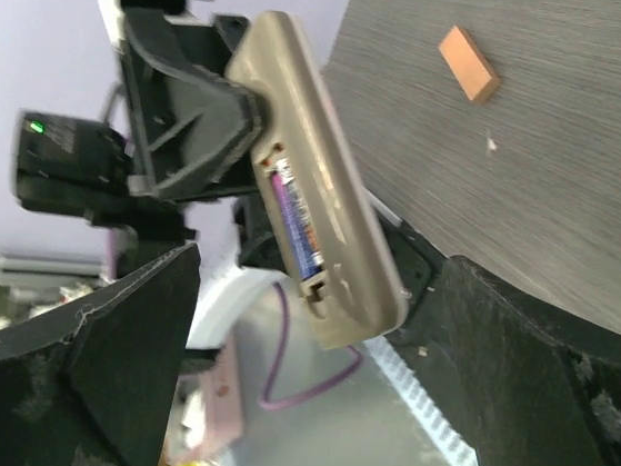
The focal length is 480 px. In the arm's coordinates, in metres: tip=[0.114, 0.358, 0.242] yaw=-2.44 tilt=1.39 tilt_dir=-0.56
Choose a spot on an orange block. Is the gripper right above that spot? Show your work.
Orange block: pixel (473, 72)
Going straight down, the gripper lands at: (368, 269)
Gap right in the image ~ -0.099 m (measured in the arm's xy plane; from this camera angle, the point appears right of the landing spot)
Gap up in the image ~ 0.204 m
Image right, in the arm's axes = (cos(yaw), sin(yaw)) = (cos(-2.44), sin(-2.44)) = (-0.764, -0.645)
Image up, in the arm's axes = (-sin(yaw), cos(yaw)) = (0.645, -0.764)
Move = gap right * image right + gap up * image up = -0.099 * (-0.764, -0.645) + 0.204 * (0.645, -0.764) = (0.207, -0.092) m
Goal = tip + move = (0.114, 0.358) + (0.207, -0.092) = (0.321, 0.266) m
Distance to move = sqrt(0.207**2 + (-0.092)**2) = 0.227 m
Lined up (within 0.02 m)? 0.227 >= 0.02, so no
